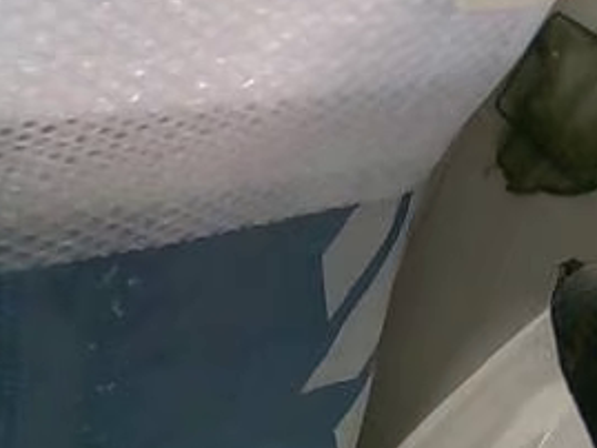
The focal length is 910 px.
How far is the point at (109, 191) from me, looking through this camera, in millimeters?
319 mm
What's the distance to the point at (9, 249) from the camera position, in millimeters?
311 mm
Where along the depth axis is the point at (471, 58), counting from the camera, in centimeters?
42.2 cm
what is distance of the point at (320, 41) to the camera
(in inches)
13.0 in
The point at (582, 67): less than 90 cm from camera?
yes
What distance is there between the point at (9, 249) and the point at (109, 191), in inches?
1.6 in
